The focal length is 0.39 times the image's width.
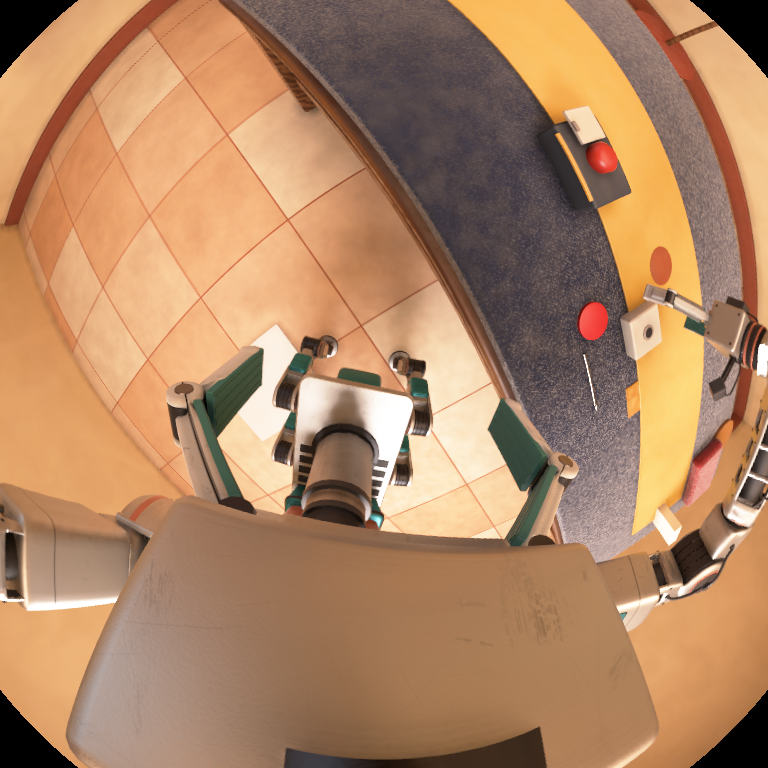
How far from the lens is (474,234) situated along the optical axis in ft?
1.254

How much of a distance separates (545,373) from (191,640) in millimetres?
557

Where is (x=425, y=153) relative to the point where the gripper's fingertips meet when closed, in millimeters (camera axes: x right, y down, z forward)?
(60, -333, 158)

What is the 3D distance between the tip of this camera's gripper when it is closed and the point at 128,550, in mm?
368

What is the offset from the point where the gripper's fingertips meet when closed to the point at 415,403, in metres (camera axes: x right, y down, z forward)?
(0.099, 0.056, 0.741)

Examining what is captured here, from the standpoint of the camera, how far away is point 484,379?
4.402ft

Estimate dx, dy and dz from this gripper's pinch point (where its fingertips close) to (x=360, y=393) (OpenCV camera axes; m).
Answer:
(-0.059, 0.020, 0.574)

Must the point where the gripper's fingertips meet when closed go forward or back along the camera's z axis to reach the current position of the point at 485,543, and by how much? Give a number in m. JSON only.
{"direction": "back", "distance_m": 0.113}

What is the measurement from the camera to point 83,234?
92.8cm

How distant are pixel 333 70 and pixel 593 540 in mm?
1388

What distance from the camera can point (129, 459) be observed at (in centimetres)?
144.4

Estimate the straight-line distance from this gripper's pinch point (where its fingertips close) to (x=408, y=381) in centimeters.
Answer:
80.8

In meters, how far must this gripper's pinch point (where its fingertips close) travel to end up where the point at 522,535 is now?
0.113

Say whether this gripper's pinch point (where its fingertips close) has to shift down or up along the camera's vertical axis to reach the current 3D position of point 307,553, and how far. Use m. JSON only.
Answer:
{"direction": "down", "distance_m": 0.025}

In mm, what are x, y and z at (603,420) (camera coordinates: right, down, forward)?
(485, 81, 526)

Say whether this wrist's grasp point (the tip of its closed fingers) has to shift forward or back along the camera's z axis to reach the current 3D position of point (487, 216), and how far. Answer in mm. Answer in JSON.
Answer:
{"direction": "forward", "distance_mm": 197}

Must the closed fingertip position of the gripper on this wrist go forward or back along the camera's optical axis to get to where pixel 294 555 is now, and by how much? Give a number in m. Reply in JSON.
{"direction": "back", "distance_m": 0.130}

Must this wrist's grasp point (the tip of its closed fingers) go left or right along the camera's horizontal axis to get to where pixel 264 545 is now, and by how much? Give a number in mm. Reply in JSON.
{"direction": "left", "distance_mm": 19}

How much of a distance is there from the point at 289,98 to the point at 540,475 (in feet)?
4.854

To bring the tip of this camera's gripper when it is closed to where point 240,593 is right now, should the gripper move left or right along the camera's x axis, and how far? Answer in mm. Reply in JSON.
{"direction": "left", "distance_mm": 21}
